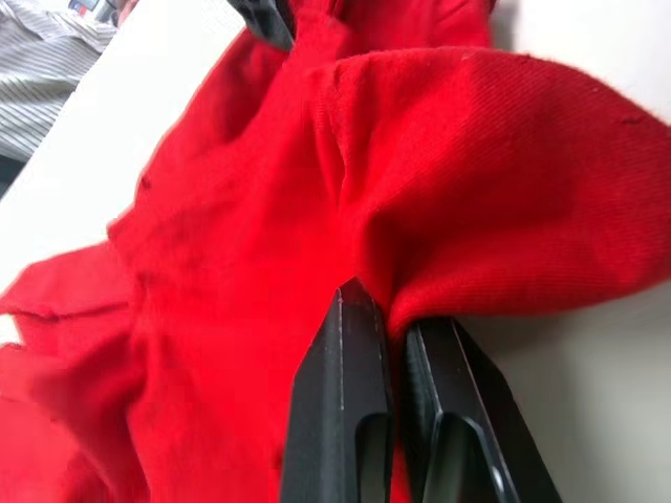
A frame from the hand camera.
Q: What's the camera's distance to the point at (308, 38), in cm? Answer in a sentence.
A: I'd estimate 16.3 centimeters.
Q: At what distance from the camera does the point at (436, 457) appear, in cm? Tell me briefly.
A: Close to 6.0 centimeters.
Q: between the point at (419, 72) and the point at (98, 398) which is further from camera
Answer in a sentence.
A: The point at (98, 398) sits farther back.
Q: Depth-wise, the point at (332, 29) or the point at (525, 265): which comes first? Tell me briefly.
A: the point at (525, 265)
